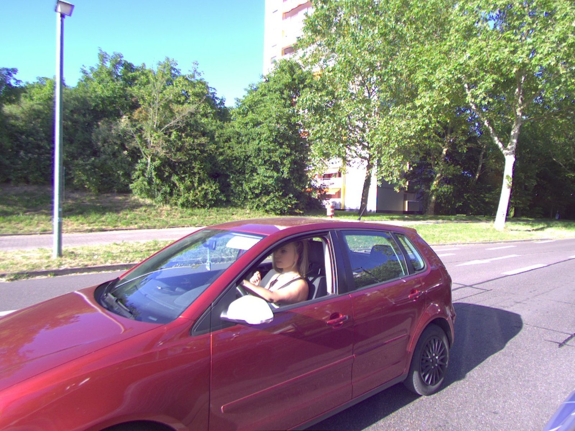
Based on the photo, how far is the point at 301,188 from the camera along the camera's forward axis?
78.3 ft

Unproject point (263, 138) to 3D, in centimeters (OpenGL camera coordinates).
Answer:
(-152, 478, -2283)

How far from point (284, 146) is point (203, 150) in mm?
5182

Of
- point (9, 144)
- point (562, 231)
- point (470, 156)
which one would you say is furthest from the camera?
point (470, 156)

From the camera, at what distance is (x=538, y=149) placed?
4152 cm

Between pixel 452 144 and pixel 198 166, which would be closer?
pixel 198 166

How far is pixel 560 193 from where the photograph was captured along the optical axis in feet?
156

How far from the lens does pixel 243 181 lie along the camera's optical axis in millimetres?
21895

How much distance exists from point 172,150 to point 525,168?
41.4 meters

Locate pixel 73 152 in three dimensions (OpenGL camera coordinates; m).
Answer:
(-11.13, 3.14, -18.94)

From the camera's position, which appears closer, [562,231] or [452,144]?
[562,231]

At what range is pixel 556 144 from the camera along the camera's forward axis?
34.8m

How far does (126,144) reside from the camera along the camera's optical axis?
19.9 meters

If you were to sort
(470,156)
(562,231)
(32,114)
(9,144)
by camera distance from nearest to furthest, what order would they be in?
(9,144)
(32,114)
(562,231)
(470,156)

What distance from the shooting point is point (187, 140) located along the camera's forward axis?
20.6m

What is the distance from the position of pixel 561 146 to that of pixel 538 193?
1418 centimetres

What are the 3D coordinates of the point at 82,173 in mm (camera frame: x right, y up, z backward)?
(-10472, 2069, -18638)

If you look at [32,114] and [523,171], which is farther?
[523,171]

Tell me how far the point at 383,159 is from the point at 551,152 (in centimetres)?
3061

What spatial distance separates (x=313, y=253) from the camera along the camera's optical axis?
4.04 m

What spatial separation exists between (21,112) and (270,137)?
1441 cm

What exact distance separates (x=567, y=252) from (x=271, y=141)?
55.0ft

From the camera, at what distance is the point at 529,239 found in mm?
19479
